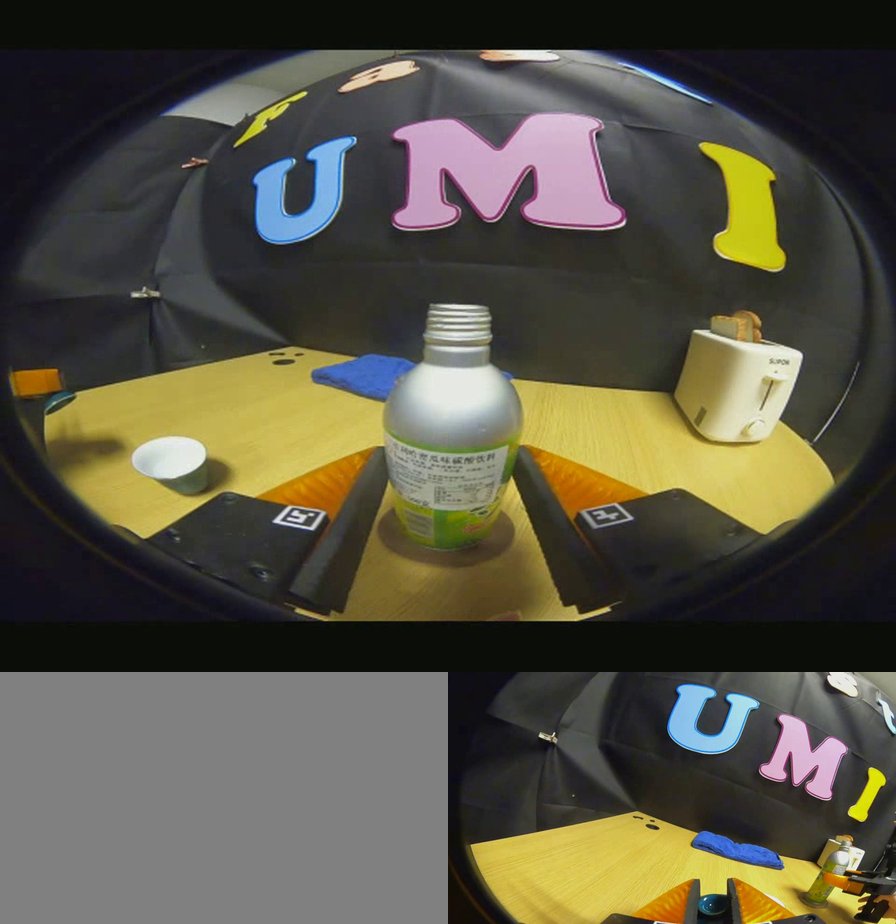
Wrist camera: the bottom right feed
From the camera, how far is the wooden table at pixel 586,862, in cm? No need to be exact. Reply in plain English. The estimated depth of the wooden table at pixel 586,862 from the camera is 29 cm.
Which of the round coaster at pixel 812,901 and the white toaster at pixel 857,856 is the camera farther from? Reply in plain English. In this photo, of the round coaster at pixel 812,901 and the white toaster at pixel 857,856, the more distant one is the white toaster.
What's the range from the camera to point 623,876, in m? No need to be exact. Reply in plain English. The distance between the lens and point 623,876 is 0.29 m.
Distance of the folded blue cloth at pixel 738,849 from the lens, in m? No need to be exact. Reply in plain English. Seen from the camera, the folded blue cloth at pixel 738,849 lies at a depth of 0.58 m.
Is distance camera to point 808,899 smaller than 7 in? No.
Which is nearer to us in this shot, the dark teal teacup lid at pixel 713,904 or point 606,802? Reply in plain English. Looking at the dark teal teacup lid at pixel 713,904 and point 606,802, what sits nearer the lens is the dark teal teacup lid at pixel 713,904.
